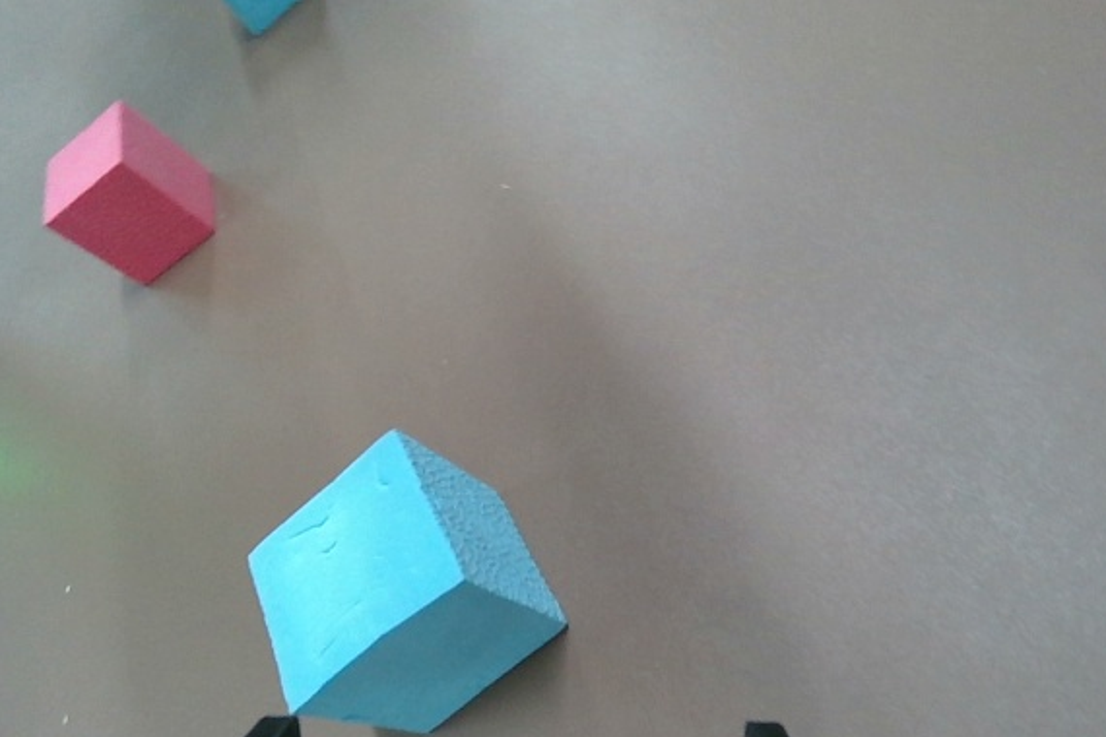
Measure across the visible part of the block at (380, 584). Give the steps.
True size ≈ 8.0 cm
Edges: (313, 497), (469, 700)
Size in the image = √((469 - 313)² + (700 - 497)²) = 256 px
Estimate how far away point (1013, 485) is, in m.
0.20
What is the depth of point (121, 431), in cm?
39.5
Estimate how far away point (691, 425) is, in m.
0.25
